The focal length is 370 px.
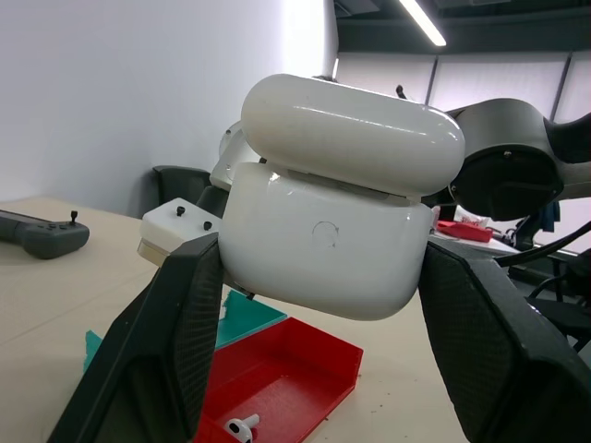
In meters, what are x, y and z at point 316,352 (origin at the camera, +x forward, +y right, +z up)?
(0.341, 0.020, -0.121)

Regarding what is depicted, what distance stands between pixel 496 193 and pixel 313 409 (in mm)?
218

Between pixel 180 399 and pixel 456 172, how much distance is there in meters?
0.073

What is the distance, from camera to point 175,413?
0.216 ft

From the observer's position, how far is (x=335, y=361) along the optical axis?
331 mm

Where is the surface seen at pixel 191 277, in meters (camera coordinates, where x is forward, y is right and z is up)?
(0.073, -0.021, -0.011)

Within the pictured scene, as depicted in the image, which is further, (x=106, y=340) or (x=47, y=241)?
(x=47, y=241)

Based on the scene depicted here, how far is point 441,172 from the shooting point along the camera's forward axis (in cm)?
8.0

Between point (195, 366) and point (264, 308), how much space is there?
1.042 feet

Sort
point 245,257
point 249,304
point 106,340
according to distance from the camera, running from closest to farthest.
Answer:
point 106,340, point 245,257, point 249,304

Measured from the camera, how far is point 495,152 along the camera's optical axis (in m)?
0.250

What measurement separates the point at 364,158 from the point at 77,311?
427mm

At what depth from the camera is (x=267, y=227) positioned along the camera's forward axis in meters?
0.088

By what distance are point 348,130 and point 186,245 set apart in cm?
4.7

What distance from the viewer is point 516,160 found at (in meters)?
0.245

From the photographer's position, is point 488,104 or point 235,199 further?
point 488,104

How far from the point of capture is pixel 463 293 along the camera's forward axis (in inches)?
2.90

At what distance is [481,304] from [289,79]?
0.062m

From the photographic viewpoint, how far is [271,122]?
0.081 metres

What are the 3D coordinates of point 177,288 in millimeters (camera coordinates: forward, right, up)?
(70, -22, -13)

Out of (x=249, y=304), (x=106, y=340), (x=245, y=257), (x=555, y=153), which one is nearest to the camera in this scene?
(x=106, y=340)

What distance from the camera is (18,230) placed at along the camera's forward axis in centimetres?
54.4

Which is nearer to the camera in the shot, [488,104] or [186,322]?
[186,322]
